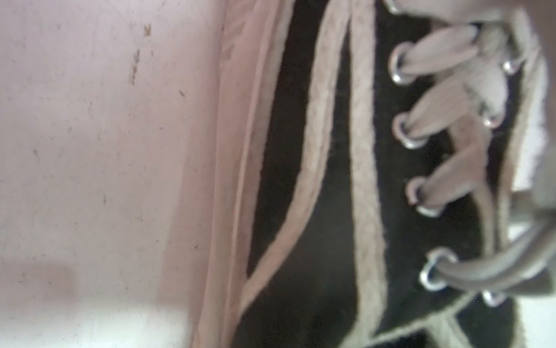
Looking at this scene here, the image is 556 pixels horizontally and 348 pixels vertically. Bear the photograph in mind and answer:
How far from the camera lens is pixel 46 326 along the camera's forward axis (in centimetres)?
9.3

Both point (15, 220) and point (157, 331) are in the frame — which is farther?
point (157, 331)

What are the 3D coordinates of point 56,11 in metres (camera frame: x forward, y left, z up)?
(0.081, 0.064, 0.044)

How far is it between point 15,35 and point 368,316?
0.117m

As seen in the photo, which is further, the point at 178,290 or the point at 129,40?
the point at 178,290

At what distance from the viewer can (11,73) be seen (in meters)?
0.078

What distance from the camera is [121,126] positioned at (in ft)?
0.309

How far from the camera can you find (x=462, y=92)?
0.251 feet

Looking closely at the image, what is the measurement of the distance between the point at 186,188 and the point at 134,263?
0.033m

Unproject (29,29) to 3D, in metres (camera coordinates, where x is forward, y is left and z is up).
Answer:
(0.079, 0.071, 0.039)

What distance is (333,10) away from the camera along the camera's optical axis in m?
0.076

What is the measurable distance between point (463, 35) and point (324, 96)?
1.23 inches

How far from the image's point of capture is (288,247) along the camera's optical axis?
0.079m

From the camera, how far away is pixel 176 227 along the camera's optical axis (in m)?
0.110

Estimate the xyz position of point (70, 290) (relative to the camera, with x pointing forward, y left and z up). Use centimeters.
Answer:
(9.5, 7.4, -3.9)

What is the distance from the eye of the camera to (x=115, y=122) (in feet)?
0.306

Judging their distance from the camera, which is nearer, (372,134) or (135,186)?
(372,134)

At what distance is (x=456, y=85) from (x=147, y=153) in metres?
0.086

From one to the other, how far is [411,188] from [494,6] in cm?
3.9

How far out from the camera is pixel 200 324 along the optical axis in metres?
0.120
